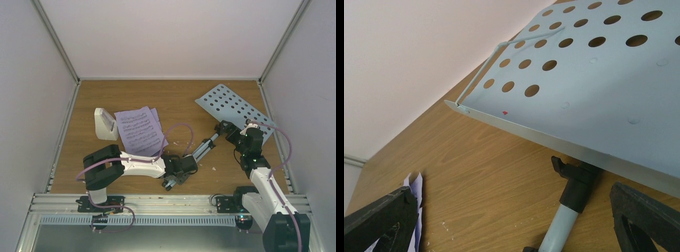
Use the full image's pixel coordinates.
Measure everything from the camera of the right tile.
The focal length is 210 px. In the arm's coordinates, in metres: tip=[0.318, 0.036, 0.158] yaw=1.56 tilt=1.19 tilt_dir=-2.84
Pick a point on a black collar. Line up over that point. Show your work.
Black collar: at (577, 183)
Spot straight below the gripper: (612, 234)
Offset right in the image ≈ -0.014 m
Offset up in the image ≈ 0.045 m
Image right, in the arm's axes = (cos(yaw), sin(yaw)) = (cos(1.56), sin(1.56)) = (0.011, 1.000)
Image up, in the arm's axes = (-sin(yaw), cos(yaw)) = (-1.000, 0.011)
Move = offset right · image right + offset up · image up = -0.014 · (0.011, 1.000) + 0.045 · (-1.000, 0.011) = (-0.045, -0.014) m
Goal = tip + move = (0.318, 0.036) + (-0.045, -0.014) = (0.273, 0.022) m
Length of the move = √((-0.045)² + (-0.014)²) = 0.047 m
Lined up before moving (within 0.02 m)? 0.047 ≥ 0.02, so no
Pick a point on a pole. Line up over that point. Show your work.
Pole: at (564, 231)
Spot straight below the gripper: (612, 234)
Offset right in the image ≈ -0.039 m
Offset up in the image ≈ 0.005 m
Image right, in the arm's axes = (cos(yaw), sin(yaw)) = (cos(1.56), sin(1.56)) = (0.011, 1.000)
Image up, in the arm's axes = (-sin(yaw), cos(yaw)) = (-1.000, 0.011)
Move = offset right · image right + offset up · image up = -0.039 · (0.011, 1.000) + 0.005 · (-1.000, 0.011) = (-0.005, -0.039) m
Goal = tip + move = (0.318, 0.036) + (-0.005, -0.039) = (0.313, -0.003) m
Length of the move = √((-0.005)² + (-0.039)²) = 0.039 m
Lined up before moving (within 0.02 m)? 0.039 ≥ 0.02, so no
